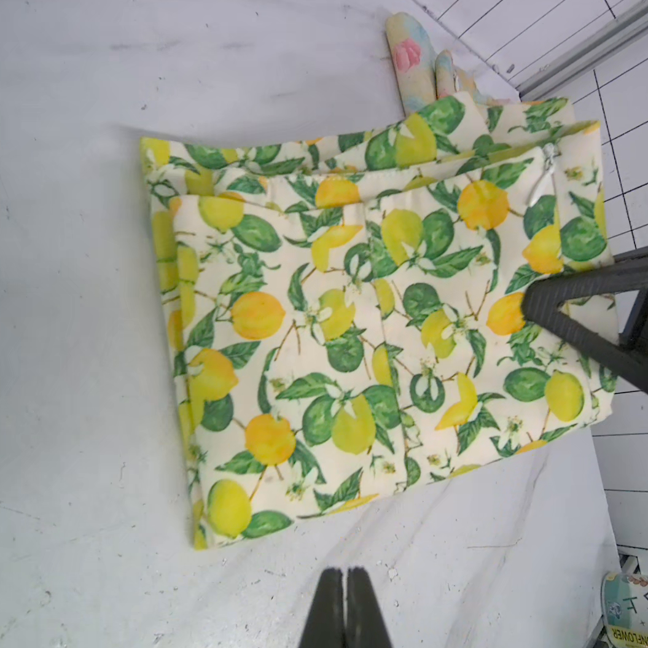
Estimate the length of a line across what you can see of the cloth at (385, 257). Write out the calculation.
Physical size ≈ 19.7 cm
Edges: (368, 132), (417, 486)
Size in pixels = sqrt((417 - 368)^2 + (486 - 132)^2) = 357 px
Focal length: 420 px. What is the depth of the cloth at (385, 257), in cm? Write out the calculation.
Distance from the camera = focal length * physical size / size in pixels = 420 * 19.7 / 357 = 23.2 cm
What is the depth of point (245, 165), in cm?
24.4
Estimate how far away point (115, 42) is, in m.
0.214
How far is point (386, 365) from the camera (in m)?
0.222
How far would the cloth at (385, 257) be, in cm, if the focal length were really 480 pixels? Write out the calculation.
Distance from the camera = focal length * physical size / size in pixels = 480 * 19.7 / 357 = 26.5 cm
